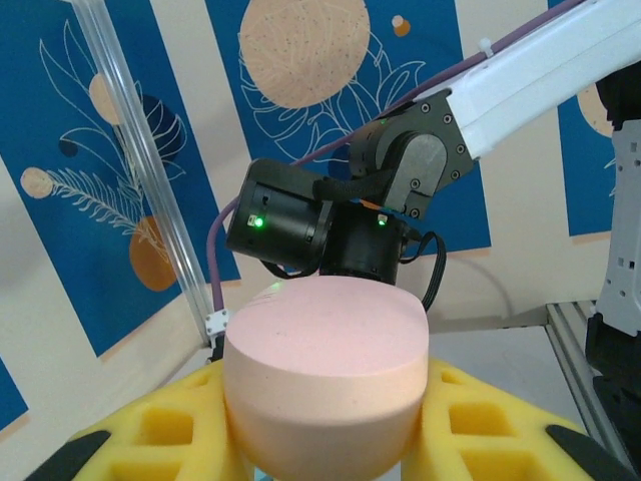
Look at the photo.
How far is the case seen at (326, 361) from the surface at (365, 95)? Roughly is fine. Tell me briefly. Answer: Roughly 68 cm.
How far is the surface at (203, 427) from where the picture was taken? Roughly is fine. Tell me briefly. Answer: Around 6 cm.
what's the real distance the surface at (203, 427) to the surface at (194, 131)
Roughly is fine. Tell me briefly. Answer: About 82 cm.
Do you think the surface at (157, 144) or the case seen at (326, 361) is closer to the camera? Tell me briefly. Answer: The case seen at (326, 361) is closer.
